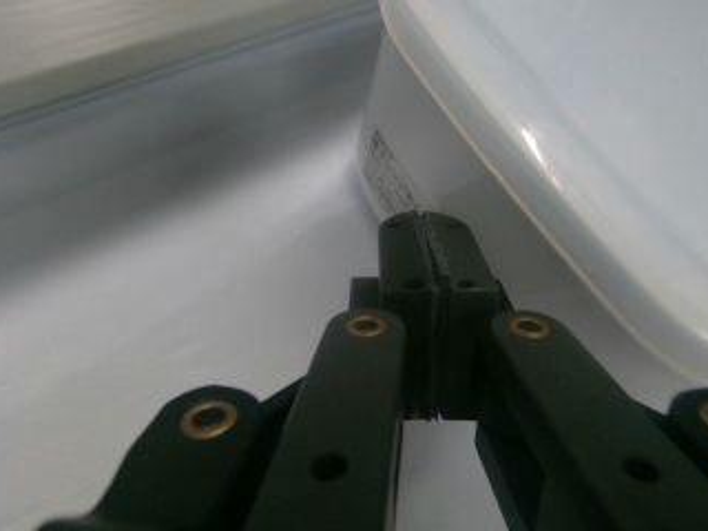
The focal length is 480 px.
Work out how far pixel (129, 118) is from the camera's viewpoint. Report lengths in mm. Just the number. 140
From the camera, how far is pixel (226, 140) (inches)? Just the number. 5.6
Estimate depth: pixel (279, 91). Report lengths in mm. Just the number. 155
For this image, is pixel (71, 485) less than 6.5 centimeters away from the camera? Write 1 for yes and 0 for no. 0
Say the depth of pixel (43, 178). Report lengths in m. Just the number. 0.126
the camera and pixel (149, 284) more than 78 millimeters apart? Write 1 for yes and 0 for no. 1
